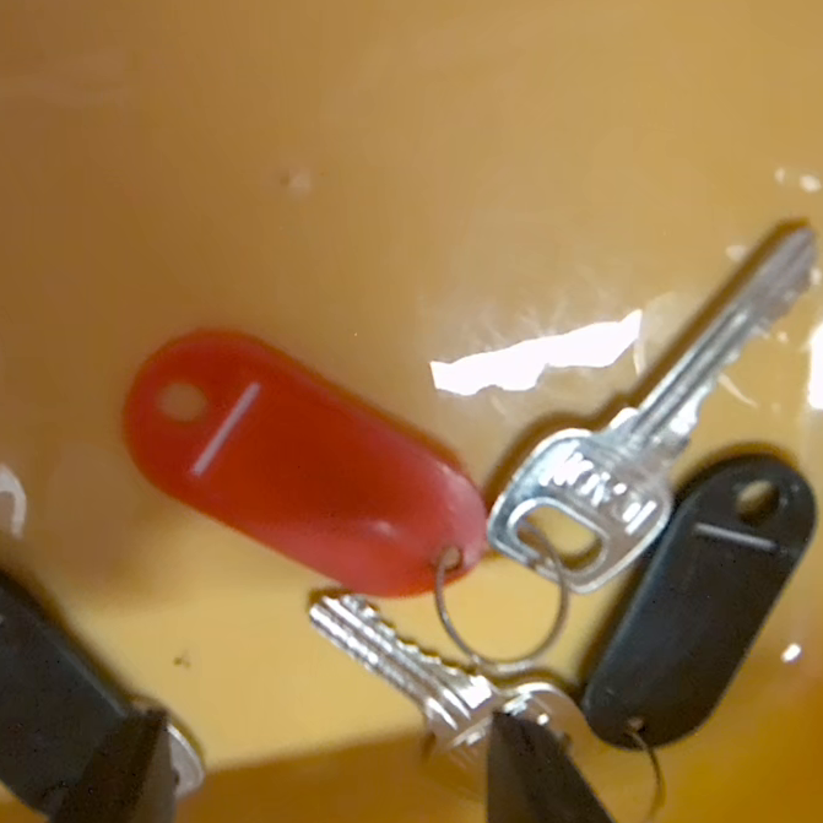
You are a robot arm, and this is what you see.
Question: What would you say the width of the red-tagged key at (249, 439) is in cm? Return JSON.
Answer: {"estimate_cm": 2.2}

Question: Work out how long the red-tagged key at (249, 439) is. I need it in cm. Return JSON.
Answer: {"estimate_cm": 5.1}

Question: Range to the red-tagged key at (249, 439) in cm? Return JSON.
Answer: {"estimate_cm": 10.1}

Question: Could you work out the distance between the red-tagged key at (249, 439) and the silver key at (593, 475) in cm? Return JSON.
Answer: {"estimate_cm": 4.5}

